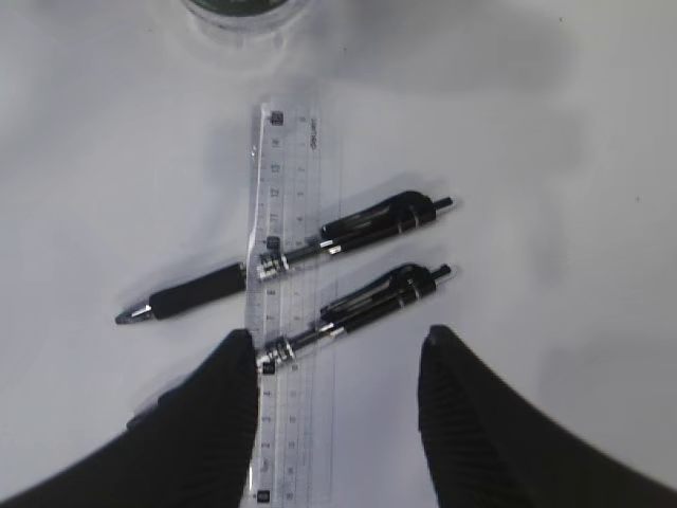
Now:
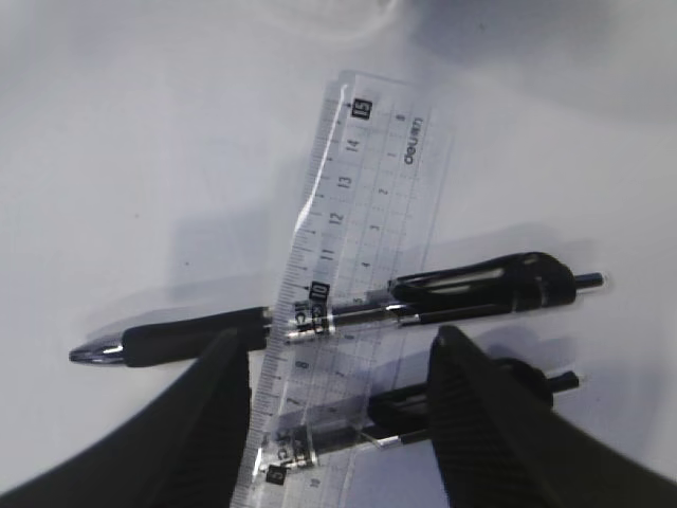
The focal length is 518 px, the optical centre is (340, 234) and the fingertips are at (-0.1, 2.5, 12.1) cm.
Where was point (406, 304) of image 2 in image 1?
[331, 241]
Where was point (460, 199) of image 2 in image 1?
[354, 165]
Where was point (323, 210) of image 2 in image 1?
[265, 189]
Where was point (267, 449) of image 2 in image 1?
[259, 353]
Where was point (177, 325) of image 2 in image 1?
[184, 285]
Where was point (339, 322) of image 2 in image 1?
[290, 261]
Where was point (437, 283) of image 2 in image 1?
[350, 223]
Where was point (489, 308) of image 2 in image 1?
[385, 232]
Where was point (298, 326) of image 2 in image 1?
[264, 269]
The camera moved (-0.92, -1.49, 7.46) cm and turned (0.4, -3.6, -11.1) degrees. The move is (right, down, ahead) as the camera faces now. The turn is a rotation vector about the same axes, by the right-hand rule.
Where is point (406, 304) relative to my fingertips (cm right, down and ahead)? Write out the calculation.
Match in image 1: (331, 241)
Lens distortion: small
Without the rotation = (331, 241) rotated by (-0.4, 3.6, 11.1) degrees = (362, 246)
Shift in y = 246 − 304 = -58 px
Pixels from centre = 246 − 234 = 12 px
Depth = (focal length × move down − pixels from centre × move ahead) / shift = (518 × (-1.49) − 12 × 7.46) / (-58) = (-771.82 − 89.52) / (-58) = -861.34 / (-58) = 14.9 cm
Right of the camera = (x − centre x) × depth / focal length = (406 − 340) × 14.9 / 518 = 1.9 cm
Down from the camera = (y − centre y) × depth / focal length = (304 − 234) × 14.9 / 518 = 2.0 cm
Offset = (right, down, depth) − fingertips = (1.9, 2.0, 14.9) − (-0.1, 2.5, 12.1) = (2.0, -0.5, 2.8) cm
Between the fingers? no
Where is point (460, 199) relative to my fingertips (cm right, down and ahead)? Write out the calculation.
Match in image 1: (354, 165)
Lens distortion: small
Without the rotation = (354, 165) rotated by (-0.4, 3.6, 11.1) degrees = (399, 176)
Shift in x = 399 − 460 = -61 px
Pixels from centre = 399 − 340 = 59 px
Depth = (focal length × move right − pixels from centre × move ahead) / shift = (518 × (-0.92) − 59 × 7.46) / (-61) = (-476.56 − 440.14) / (-61) = -916.7 / (-61) = 15.0 cm
Right of the camera = (x − centre x) × depth / focal length = (460 − 340) × 15.0 / 518 = 3.5 cm
Down from the camera = (y − centre y) × depth / focal length = (199 − 234) × 15.0 / 518 = -1.0 cm
Offset = (right, down, depth) − fingertips = (3.5, -1.0, 15.0) − (-0.1, 2.5, 12.1) = (3.6, -3.5, 2.9) cm
Between the fingers? no
